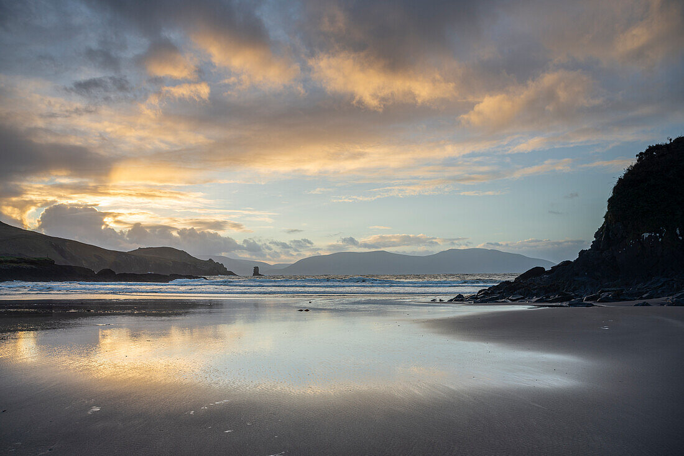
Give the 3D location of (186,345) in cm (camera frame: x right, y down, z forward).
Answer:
(-266, 202, 660)

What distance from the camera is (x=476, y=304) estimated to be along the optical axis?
1748 centimetres

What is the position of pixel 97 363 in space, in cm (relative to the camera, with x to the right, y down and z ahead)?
(-332, 185, 524)

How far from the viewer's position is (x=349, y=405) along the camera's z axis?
11.3ft

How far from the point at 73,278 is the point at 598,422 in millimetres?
71552

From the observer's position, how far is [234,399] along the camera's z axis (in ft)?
12.1

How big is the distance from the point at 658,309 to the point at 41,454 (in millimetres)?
14130

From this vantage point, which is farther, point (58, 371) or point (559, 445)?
point (58, 371)

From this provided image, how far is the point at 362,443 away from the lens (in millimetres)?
2680

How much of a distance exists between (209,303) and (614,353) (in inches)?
603

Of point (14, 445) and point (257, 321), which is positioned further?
point (257, 321)

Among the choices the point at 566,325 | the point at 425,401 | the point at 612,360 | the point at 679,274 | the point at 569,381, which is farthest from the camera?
the point at 679,274

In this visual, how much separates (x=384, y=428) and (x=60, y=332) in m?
8.26

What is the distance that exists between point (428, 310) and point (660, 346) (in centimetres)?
804

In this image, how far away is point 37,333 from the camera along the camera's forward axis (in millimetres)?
8016

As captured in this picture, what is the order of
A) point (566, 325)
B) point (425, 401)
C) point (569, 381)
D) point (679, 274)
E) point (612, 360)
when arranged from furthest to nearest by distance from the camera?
point (679, 274)
point (566, 325)
point (612, 360)
point (569, 381)
point (425, 401)

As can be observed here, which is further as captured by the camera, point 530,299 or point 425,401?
point 530,299

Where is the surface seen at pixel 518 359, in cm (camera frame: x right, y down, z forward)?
(250, 186, 545)

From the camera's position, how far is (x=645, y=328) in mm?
7824

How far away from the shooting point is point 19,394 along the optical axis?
3.88m

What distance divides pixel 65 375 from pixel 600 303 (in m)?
16.6

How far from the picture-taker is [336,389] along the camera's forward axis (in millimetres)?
4008

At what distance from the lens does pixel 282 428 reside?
2951 millimetres
